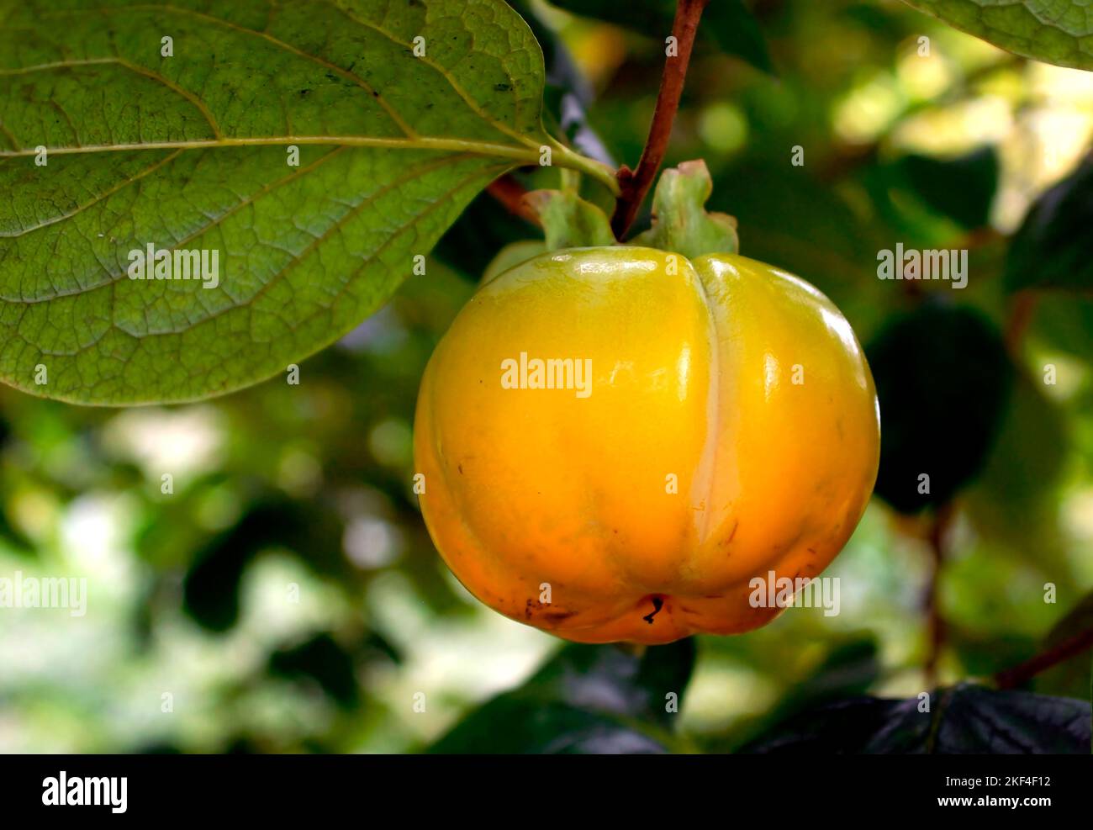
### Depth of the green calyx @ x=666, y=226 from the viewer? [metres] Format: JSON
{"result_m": 0.254}

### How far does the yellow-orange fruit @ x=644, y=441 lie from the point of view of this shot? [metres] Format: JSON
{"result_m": 0.224}

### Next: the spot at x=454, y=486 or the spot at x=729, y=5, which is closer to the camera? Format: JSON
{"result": "spot at x=454, y=486"}

